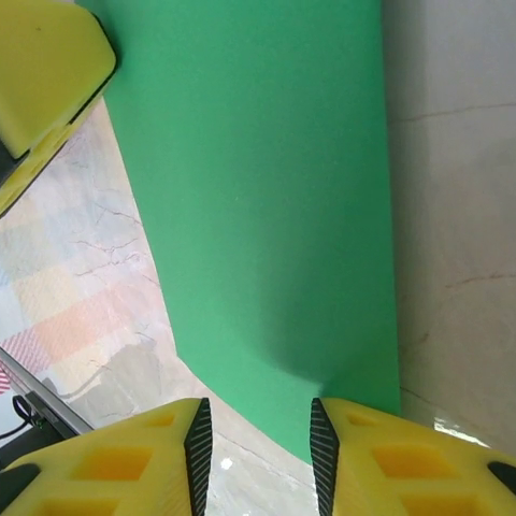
How far is the green sheet located at <245, 102> in front of your fingers, counting only the gripper's forward direction?
a. 3.6cm b. 2.4cm
b

Across and up/down, how far is the green sheet located at <245, 102> from where the TCP is pointing?
a. left by 0.3cm; down by 6.3cm b. left by 0.3cm; up by 6.3cm
b

